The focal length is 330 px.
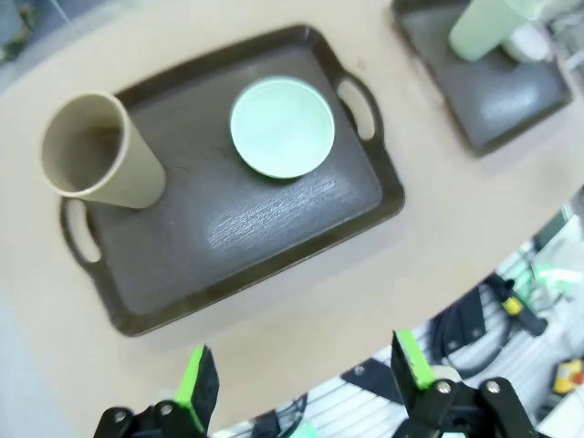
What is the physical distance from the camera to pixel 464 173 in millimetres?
438

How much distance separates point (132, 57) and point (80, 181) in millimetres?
221

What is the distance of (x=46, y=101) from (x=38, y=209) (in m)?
0.16

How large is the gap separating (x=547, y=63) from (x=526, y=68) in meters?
0.10

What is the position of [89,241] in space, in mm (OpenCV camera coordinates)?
(-242, 20, 348)

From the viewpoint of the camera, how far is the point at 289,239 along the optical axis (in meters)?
0.39

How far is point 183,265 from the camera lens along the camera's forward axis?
14.66 inches

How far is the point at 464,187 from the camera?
0.44 meters

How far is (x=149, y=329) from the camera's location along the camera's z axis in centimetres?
35.0

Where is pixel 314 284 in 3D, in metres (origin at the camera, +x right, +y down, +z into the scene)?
(0.028, 0.072, 0.397)

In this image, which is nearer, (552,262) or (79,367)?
(79,367)

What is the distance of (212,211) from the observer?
0.38 m

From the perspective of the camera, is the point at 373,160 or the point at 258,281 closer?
the point at 258,281

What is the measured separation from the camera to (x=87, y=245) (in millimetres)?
346

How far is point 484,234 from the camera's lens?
43.8cm

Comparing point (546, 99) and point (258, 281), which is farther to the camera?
point (546, 99)

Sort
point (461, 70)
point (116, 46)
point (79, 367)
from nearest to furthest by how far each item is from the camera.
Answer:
point (79, 367)
point (116, 46)
point (461, 70)

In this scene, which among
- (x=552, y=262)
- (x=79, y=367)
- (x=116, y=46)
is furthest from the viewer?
(x=552, y=262)

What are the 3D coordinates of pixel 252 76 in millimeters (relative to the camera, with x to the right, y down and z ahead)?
(-51, -192, 398)

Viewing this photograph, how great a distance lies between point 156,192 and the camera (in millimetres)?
353

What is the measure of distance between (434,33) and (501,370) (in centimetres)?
70.3

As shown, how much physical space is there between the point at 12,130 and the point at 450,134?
0.65m

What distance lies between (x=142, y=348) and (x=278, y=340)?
169mm
